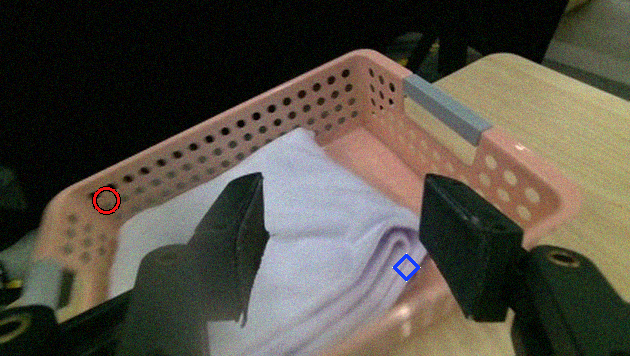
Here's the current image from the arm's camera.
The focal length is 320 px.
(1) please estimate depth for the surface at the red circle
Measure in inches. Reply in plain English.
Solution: Close to 10.8 inches.
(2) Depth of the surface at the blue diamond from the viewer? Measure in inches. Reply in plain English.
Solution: It's roughly 8.1 inches from the lens.
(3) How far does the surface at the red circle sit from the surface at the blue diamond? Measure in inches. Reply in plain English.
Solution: approx 9.8 inches
